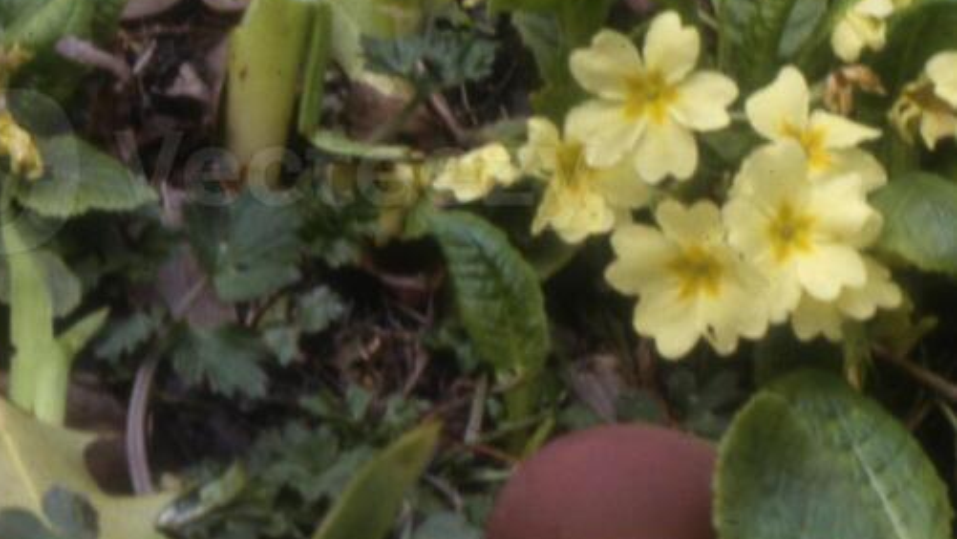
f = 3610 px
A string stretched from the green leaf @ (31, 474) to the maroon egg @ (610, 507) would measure 114 mm.
